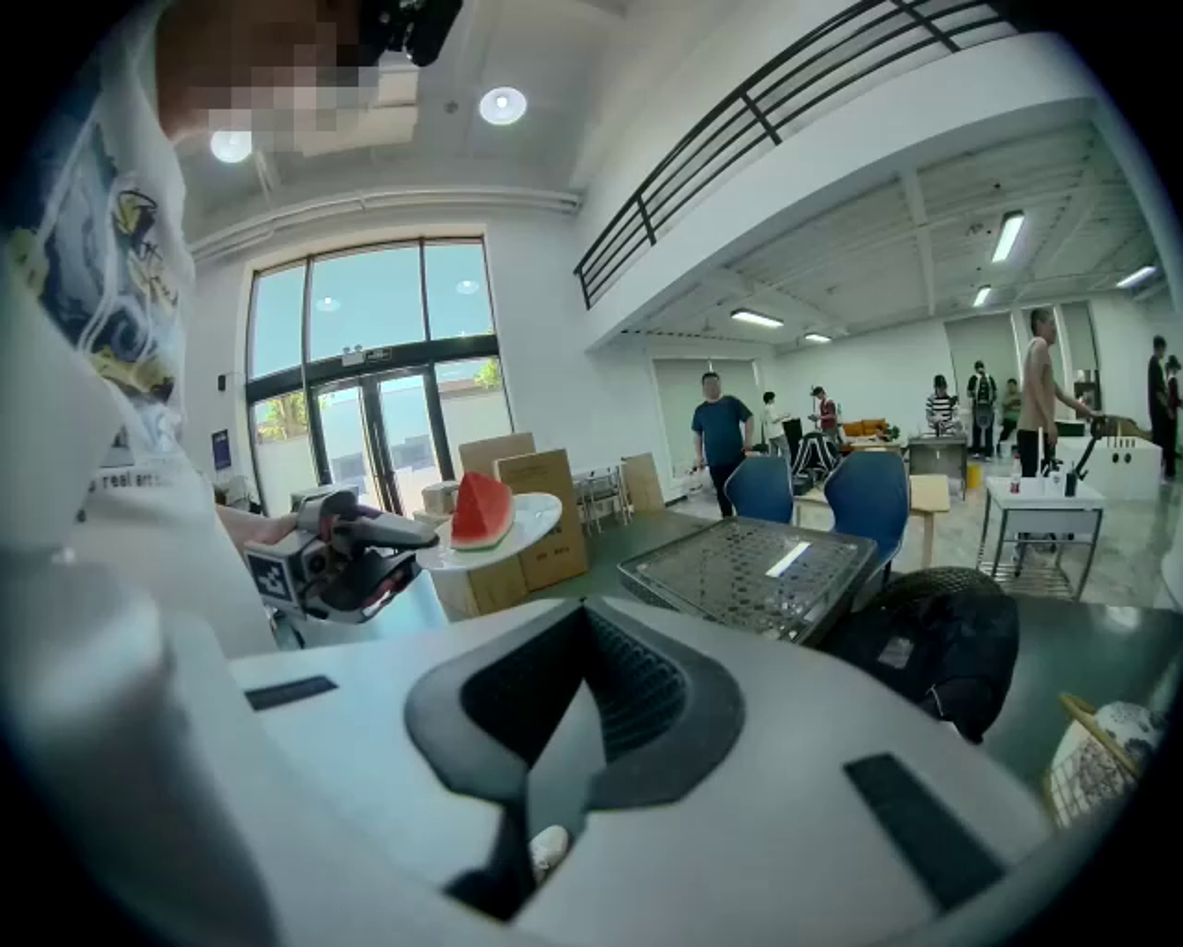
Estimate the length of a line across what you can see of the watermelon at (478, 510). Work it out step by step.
Physical size ≈ 5.6 cm
Edge pixels: (453, 510), (511, 510)
Apparent size = 511 − 453 = 58 px
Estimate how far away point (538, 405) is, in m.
3.736
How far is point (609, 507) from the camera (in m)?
3.902
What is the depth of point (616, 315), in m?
3.076
